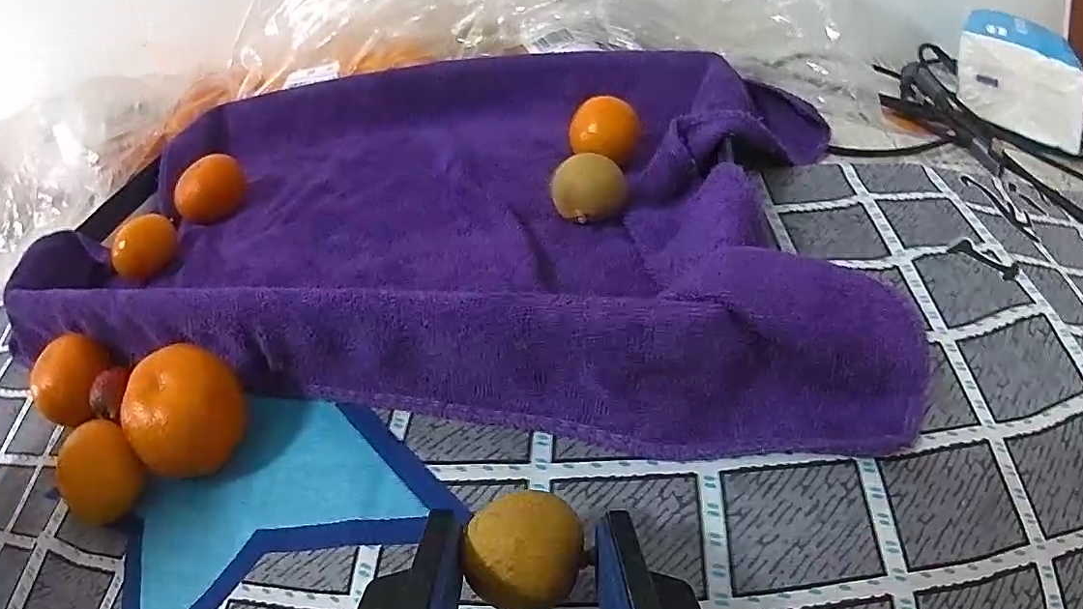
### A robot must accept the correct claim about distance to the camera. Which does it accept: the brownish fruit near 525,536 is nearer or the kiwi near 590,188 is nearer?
the brownish fruit is nearer

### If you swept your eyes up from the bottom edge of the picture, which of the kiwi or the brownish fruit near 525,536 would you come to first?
the brownish fruit

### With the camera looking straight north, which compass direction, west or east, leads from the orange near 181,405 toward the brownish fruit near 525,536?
east

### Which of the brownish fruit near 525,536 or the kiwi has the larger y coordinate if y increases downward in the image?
the brownish fruit

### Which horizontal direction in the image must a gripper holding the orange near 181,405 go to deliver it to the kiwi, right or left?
right

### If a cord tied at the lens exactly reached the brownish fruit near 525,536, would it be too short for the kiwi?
yes

